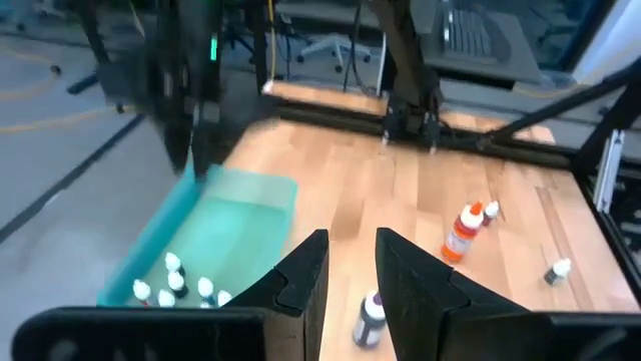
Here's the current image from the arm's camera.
Moving straight along its axis, the tool tip reaches the level of the purple-capped bottle after 18.8 cm.
The left/right gap between the gripper fingers and the purple-capped bottle measures 4.2 cm to the right.
In the gripper's own frame, the purple-capped bottle's up/down displacement from the approach line is 21.4 cm down.
